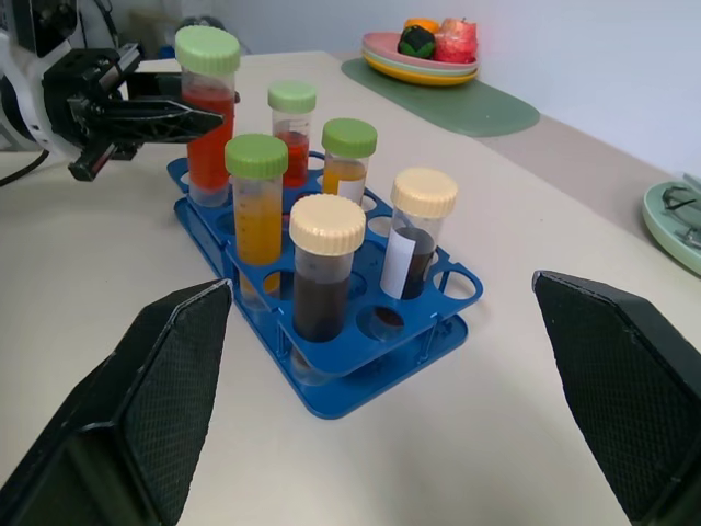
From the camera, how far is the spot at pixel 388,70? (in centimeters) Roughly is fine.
Roughly 68 centimeters
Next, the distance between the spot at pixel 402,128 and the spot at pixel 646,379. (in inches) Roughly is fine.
Roughly 21 inches
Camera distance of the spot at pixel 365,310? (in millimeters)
Roughly 257 millimeters
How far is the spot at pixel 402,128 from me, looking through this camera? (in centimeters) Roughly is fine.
Roughly 57 centimeters
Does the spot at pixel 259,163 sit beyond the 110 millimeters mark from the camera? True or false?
True
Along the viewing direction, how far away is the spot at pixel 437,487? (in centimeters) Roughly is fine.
Roughly 22 centimeters
